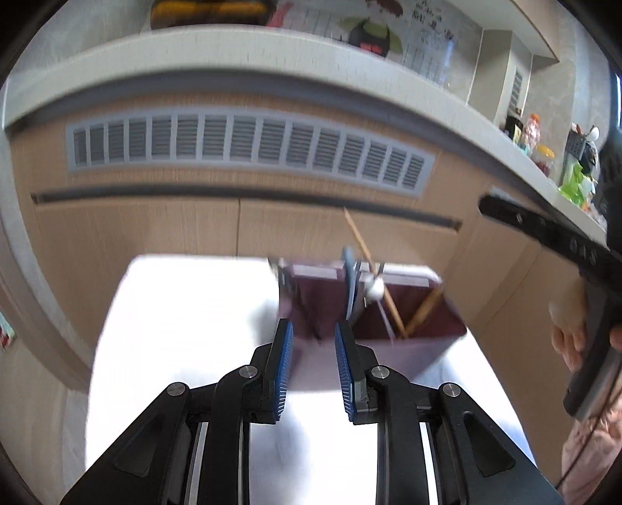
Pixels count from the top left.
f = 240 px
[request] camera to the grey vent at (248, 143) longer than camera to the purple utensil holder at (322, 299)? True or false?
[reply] true
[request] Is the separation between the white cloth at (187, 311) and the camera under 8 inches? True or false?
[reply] false
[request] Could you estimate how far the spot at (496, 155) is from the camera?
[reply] 12.2 inches
